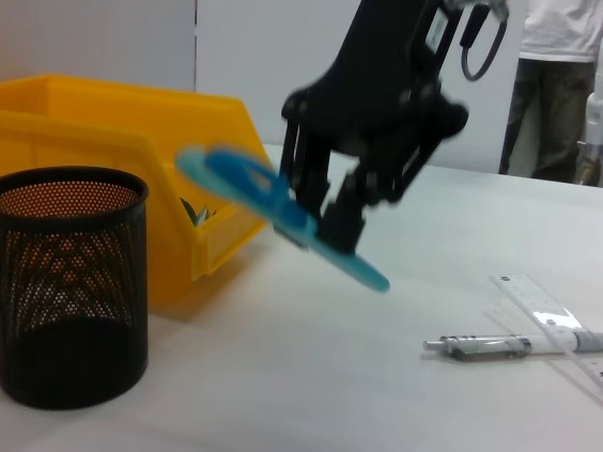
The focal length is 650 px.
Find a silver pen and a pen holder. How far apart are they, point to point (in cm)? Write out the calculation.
Silver pen: at (508, 345), depth ≈ 39.4 cm
Pen holder: at (64, 227), depth ≈ 29.5 cm
Gap across the image ≈ 24.8 cm
Depth gap = 39.4 - 29.5 = 9.9 cm
Distance = √(gap across the image² + depth gap²) = √(24.8² + 9.9²) = 26.7 cm
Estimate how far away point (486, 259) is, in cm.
53.8
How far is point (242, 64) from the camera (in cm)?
83.8
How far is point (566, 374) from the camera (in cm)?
38.3
